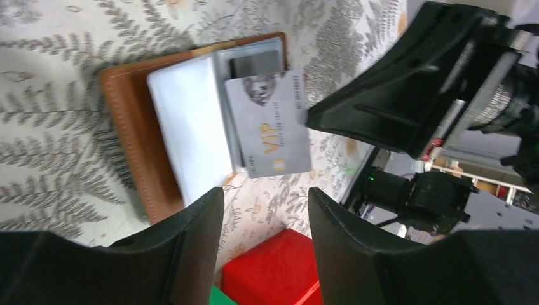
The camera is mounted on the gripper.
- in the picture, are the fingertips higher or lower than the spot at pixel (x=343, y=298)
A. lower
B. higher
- B
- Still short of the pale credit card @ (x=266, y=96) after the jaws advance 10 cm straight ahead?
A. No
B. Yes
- A
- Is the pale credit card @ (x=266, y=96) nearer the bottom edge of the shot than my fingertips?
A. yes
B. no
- B
